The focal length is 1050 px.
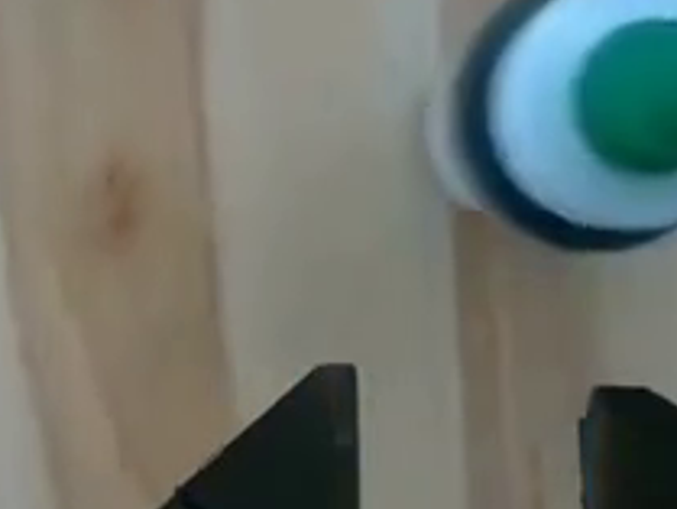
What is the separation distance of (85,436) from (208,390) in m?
0.03

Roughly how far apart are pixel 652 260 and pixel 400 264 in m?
0.05

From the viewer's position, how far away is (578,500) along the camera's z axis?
0.20 metres

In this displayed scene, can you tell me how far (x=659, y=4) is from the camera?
0.329 feet

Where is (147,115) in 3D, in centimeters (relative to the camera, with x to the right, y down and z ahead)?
(-3.6, -2.6, 19.9)

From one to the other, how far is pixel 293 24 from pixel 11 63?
5.3 centimetres

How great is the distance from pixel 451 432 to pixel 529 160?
0.345 ft

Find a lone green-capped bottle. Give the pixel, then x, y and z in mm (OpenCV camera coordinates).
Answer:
(613, 111), at (26, -13, 98)

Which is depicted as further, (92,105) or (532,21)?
(92,105)

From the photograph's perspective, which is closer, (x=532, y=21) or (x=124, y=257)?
(x=532, y=21)

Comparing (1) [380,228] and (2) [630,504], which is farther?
(1) [380,228]

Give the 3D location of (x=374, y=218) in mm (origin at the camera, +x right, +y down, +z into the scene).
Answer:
(7, -7, 200)

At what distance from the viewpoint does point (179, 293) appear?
20.2cm

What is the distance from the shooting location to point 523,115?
0.351ft

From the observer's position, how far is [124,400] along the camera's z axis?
0.668 ft

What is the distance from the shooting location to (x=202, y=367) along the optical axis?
0.20 metres

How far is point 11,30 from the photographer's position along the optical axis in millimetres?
198

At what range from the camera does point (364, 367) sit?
0.20 meters
